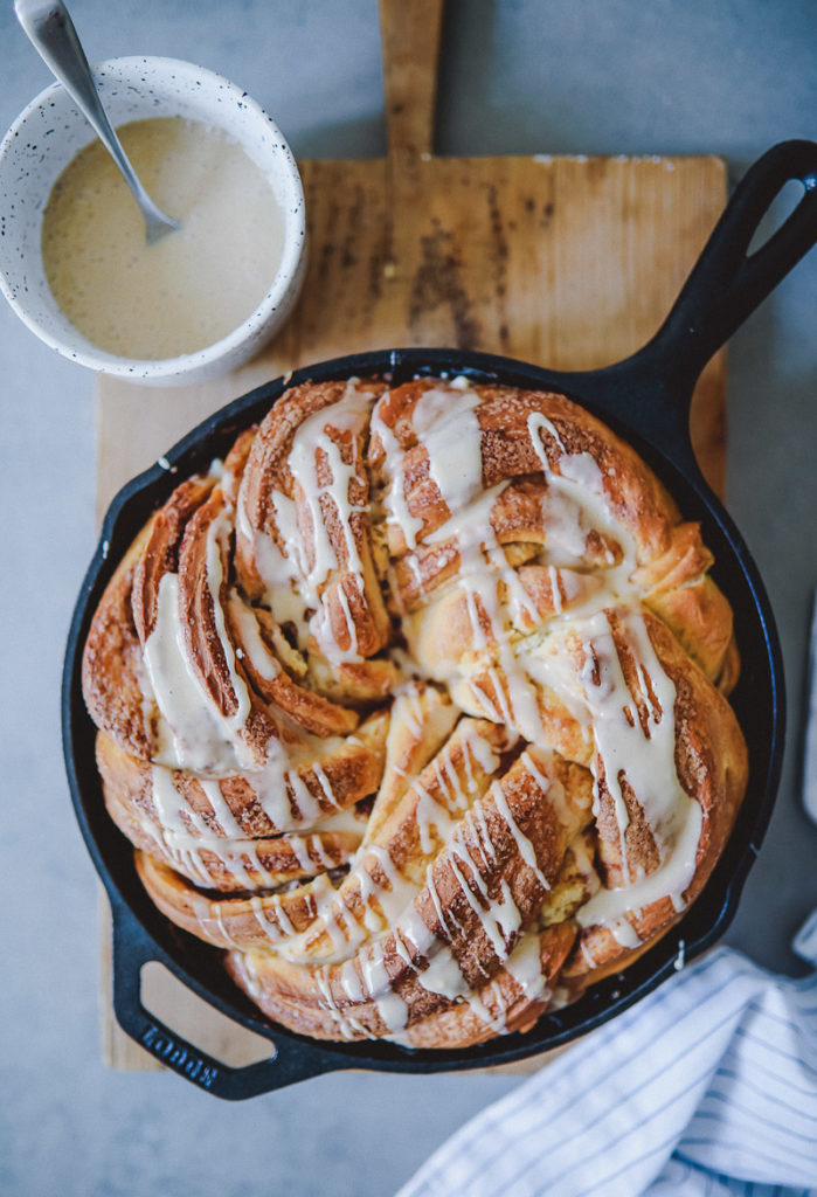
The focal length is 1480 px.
The golden brown bread crust at (417, 708) width? Roughly is fine.
Answer:
~240 mm.
what is distance of the golden brown bread crust at (417, 708) to the camera
Roughly is fine.
Answer:
~546 mm.
